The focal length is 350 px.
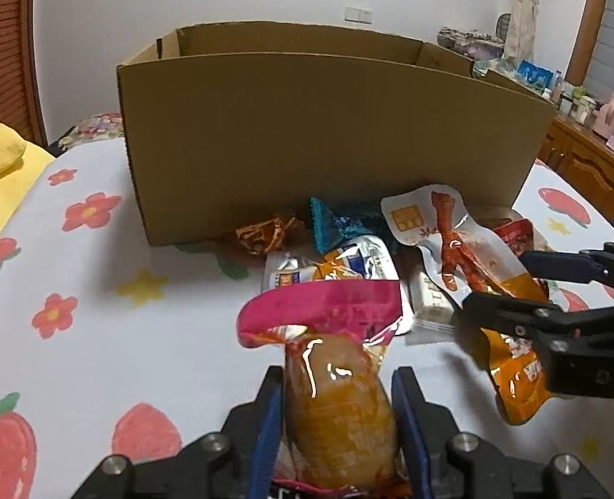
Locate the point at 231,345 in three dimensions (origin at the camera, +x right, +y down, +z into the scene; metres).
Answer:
(-0.040, 0.049, 0.172)

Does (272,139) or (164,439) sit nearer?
(164,439)

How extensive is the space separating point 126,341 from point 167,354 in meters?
0.027

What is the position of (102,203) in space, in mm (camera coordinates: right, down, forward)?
(-178, -44, 261)

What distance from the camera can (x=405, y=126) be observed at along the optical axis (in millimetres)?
202

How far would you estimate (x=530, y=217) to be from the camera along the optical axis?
0.306 metres

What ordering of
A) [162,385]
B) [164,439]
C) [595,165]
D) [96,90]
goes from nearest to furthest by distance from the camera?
[164,439], [162,385], [595,165], [96,90]

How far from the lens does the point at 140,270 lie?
0.206 m

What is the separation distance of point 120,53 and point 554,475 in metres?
2.262

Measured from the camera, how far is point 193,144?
0.181 metres

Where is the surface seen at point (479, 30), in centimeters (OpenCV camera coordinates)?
(113.7, -159.0, 185.3)

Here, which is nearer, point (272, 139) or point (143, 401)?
point (143, 401)

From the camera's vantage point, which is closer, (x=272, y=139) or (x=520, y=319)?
(x=520, y=319)

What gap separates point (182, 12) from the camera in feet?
4.977

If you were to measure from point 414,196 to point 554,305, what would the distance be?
5.08 inches

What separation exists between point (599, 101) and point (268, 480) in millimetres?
2072

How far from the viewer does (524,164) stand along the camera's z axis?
24.5 centimetres

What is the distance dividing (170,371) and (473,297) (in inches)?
6.23

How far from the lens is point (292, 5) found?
164.4 centimetres

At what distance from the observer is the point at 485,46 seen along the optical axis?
166.4 cm

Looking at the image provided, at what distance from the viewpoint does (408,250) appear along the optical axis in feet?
0.735

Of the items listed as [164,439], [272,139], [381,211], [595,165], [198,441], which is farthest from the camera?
[595,165]
